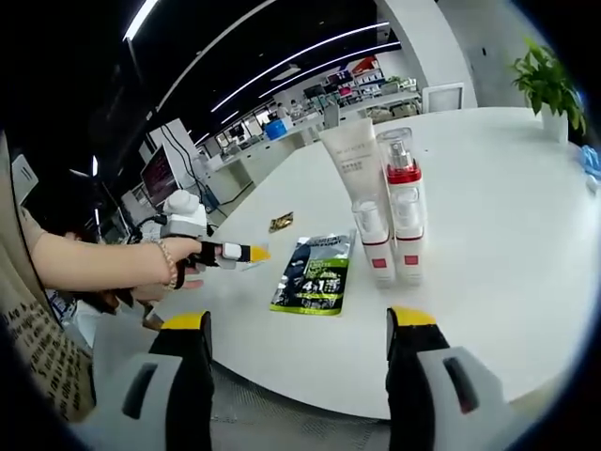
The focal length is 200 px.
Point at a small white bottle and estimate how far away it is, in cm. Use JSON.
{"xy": [368, 211], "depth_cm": 16.8}
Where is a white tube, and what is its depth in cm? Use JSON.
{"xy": [351, 145], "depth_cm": 18.9}
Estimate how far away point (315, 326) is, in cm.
22.5
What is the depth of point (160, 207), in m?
0.694
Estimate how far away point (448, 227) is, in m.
0.236
